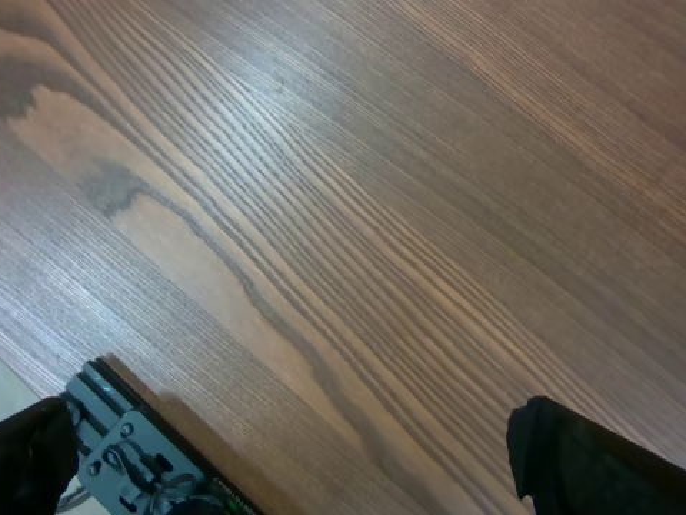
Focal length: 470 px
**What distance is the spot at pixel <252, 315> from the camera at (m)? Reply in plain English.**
The spot at pixel <252, 315> has a depth from the camera of 0.348m.

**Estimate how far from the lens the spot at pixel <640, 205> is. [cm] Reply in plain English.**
The spot at pixel <640, 205> sits 35.4cm from the camera.

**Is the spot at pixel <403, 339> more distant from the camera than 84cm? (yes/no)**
no

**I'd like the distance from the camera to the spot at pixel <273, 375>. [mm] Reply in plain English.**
The range from the camera to the spot at pixel <273, 375> is 346mm.

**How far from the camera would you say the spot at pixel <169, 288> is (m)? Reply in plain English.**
From the lens, the spot at pixel <169, 288> is about 0.349m away.

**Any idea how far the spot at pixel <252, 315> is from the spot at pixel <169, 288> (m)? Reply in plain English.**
Between the spot at pixel <252, 315> and the spot at pixel <169, 288>, the distance is 0.068m.

